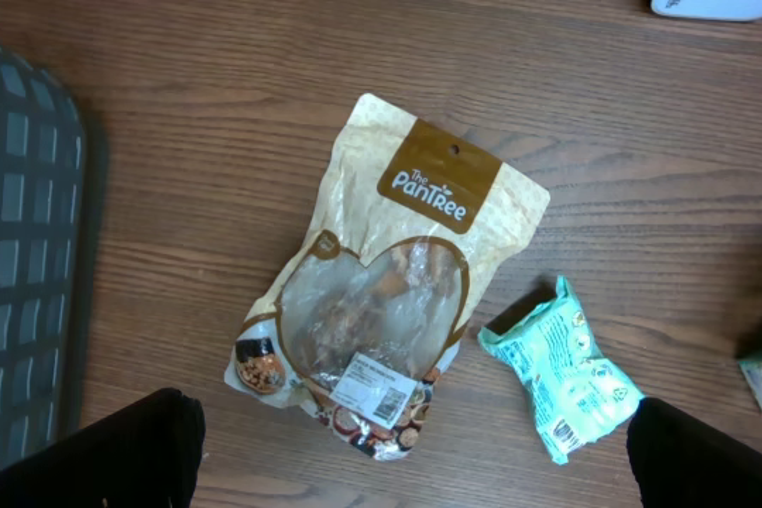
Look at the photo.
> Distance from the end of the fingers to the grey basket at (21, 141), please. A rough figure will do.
280 millimetres.
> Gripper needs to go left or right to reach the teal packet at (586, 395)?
Right.
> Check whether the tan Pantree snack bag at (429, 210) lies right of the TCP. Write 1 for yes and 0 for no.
1
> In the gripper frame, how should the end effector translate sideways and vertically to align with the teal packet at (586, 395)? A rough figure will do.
120 millimetres right, 151 millimetres down.
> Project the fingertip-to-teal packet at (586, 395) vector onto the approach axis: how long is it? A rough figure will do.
167 millimetres.
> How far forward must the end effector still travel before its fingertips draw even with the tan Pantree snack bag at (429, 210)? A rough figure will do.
216 millimetres.
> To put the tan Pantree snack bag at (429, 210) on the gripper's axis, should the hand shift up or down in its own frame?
Down.
